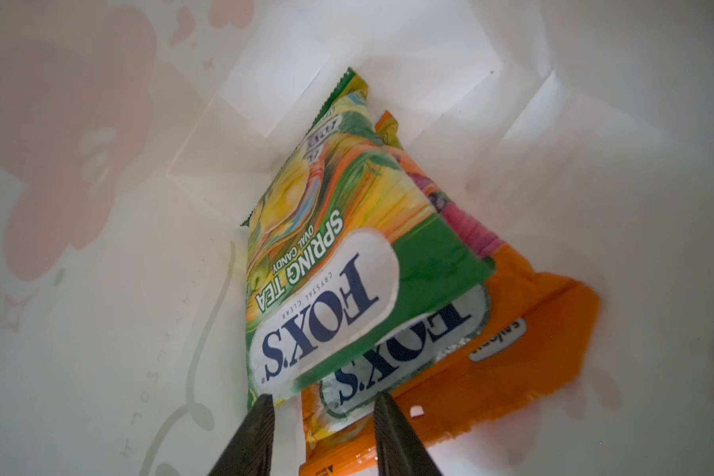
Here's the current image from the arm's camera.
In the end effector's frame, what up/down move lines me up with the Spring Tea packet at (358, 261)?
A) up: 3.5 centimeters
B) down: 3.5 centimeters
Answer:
A
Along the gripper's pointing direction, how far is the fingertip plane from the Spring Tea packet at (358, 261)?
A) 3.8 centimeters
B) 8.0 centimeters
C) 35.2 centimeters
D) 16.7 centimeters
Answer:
A
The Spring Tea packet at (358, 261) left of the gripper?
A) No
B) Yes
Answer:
A
